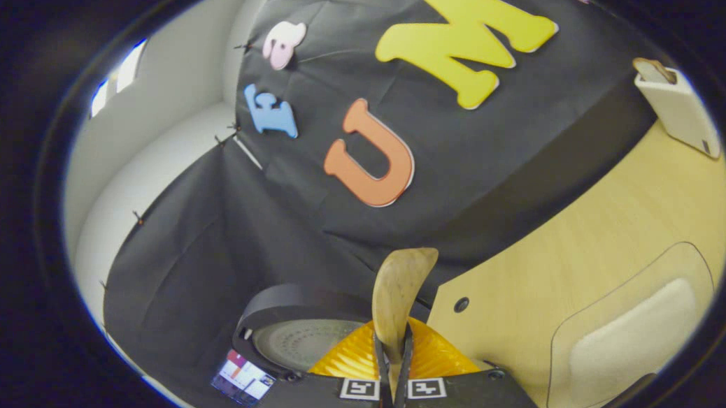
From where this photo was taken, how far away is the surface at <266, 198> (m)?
0.991 meters, roughly.
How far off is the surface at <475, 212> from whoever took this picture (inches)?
Roughly 22.8 inches from the viewpoint.
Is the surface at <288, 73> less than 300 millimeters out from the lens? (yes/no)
no
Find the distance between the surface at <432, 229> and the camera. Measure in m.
Close to 0.699 meters.
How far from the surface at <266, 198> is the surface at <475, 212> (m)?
Somewhere around 0.861 meters.
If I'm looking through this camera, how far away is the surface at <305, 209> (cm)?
I'd say 98.4 centimeters.
